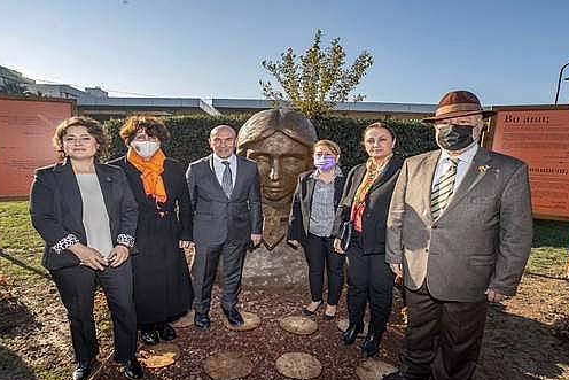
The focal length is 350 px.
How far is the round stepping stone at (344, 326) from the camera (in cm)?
352.3
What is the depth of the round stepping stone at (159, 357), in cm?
298.6
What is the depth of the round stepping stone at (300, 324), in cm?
352.1
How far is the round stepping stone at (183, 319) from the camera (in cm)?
358.0
